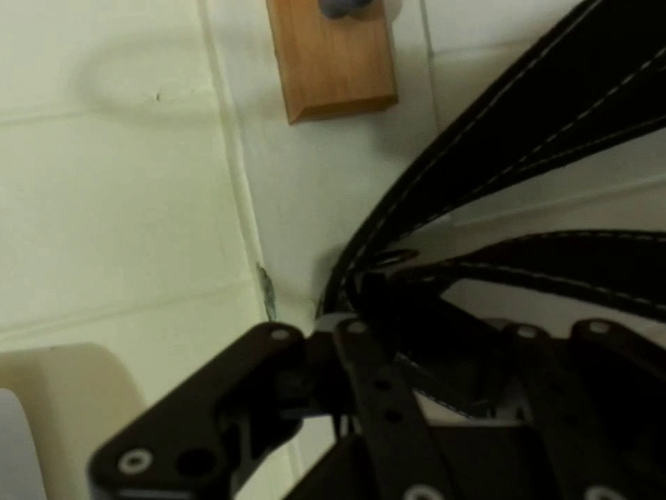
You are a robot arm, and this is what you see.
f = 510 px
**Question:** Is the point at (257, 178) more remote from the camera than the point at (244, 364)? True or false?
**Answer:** True

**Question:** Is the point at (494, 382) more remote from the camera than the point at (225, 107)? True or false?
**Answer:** False

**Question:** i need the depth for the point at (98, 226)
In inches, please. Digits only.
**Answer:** 8.0

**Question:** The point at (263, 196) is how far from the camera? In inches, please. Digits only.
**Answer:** 8.0

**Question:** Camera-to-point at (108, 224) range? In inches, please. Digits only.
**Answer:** 8.0

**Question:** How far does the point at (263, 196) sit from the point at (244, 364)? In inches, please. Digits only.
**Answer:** 4.1

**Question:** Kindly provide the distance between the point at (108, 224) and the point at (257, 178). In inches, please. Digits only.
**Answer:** 2.6

